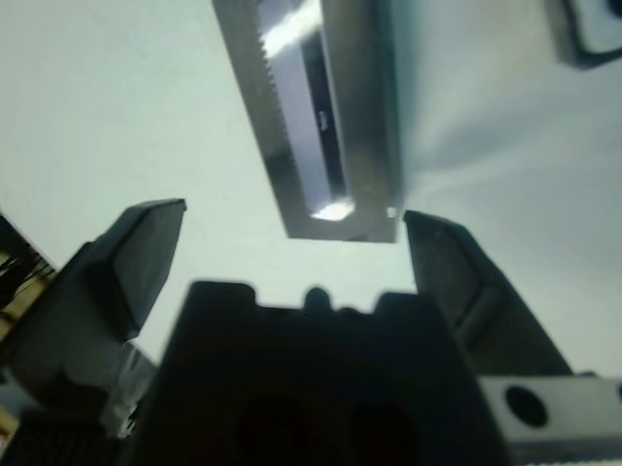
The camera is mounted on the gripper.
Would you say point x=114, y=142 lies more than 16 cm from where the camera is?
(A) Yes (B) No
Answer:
A
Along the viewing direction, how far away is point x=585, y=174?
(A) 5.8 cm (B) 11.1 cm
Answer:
B
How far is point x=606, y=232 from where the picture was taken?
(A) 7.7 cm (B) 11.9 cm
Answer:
B
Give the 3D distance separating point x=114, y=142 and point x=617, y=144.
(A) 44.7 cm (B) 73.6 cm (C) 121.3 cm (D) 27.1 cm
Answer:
D
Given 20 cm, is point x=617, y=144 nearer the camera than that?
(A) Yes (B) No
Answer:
A
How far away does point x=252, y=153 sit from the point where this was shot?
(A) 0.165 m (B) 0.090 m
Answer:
A
